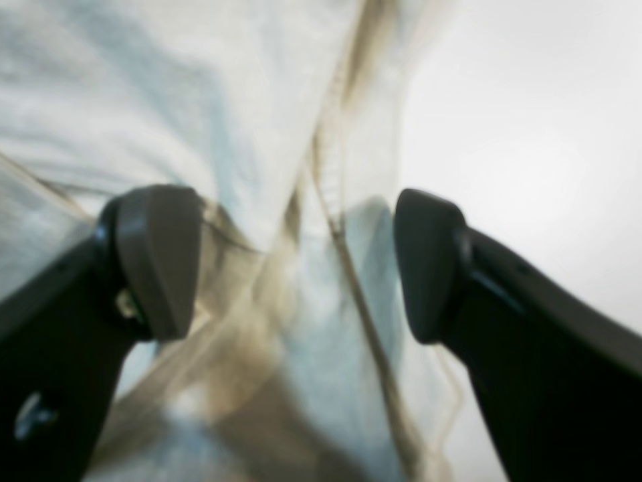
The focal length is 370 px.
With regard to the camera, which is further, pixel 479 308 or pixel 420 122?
pixel 420 122

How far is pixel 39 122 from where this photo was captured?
0.328 feet

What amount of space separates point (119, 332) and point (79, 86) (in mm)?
74

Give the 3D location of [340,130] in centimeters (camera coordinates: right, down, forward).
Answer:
(0.6, -3.2, 10.9)

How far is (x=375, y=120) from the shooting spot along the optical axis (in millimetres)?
111

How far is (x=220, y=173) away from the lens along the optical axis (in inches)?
4.15

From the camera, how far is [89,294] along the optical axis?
0.068 meters

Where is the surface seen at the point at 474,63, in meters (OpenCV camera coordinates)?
(0.051, -0.059, 0.125)

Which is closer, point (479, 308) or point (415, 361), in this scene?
point (479, 308)

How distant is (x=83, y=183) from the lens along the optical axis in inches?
4.01

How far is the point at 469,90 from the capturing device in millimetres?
125

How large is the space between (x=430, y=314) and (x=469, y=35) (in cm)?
9.7

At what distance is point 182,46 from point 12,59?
0.049 meters

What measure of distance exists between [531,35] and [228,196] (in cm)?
11.3

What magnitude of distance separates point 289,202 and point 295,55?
0.138 feet

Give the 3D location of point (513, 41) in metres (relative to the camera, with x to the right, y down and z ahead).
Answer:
(0.064, -0.066, 0.126)

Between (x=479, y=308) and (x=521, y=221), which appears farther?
(x=521, y=221)

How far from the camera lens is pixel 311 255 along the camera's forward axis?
108mm

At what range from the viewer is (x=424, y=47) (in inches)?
4.91

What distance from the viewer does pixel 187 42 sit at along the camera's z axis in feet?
0.332

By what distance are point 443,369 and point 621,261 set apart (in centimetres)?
7.5
